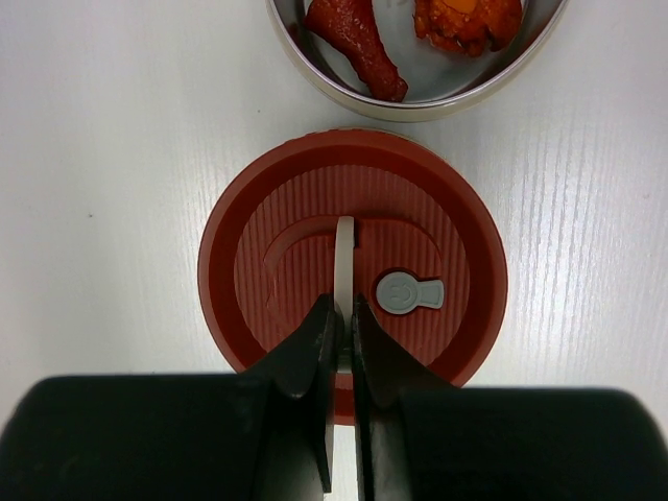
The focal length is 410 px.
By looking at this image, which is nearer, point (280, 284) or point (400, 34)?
point (280, 284)

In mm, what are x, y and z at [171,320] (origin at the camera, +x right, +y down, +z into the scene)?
(-103, 43, 249)

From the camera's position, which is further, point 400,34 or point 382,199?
point 400,34

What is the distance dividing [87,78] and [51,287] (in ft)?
0.426

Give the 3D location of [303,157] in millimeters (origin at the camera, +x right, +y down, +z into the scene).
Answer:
(-12, -32, 139)

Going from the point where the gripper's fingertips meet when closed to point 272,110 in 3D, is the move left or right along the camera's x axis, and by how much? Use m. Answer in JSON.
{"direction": "left", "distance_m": 0.035}

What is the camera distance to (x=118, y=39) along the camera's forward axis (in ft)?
0.686

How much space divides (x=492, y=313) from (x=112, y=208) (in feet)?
0.694

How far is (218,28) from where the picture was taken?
7.92 inches

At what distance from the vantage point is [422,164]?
13.6 cm

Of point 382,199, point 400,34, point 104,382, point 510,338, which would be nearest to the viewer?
point 104,382

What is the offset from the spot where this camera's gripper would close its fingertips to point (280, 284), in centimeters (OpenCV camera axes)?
(-2.3, -0.7, 0.2)

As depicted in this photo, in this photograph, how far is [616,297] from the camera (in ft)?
0.685

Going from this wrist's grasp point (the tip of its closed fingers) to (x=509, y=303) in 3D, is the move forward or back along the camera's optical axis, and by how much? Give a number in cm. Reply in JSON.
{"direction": "forward", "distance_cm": 6.8}

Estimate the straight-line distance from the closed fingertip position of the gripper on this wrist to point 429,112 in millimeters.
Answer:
79

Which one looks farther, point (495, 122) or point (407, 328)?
point (495, 122)

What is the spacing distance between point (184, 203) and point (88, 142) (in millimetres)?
64

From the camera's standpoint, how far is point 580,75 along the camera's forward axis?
185 millimetres

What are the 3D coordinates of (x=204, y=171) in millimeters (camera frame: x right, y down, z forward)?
(-74, -43, 221)

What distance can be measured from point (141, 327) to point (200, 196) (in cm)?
9.5

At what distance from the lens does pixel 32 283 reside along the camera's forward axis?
255 millimetres

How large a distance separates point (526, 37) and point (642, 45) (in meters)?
0.068

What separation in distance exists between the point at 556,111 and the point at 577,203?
1.80 inches

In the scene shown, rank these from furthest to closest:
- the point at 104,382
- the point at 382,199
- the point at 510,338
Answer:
the point at 510,338 → the point at 382,199 → the point at 104,382

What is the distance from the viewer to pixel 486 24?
0.520 feet

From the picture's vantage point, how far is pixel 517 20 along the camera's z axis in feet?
0.527

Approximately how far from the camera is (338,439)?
0.101 meters
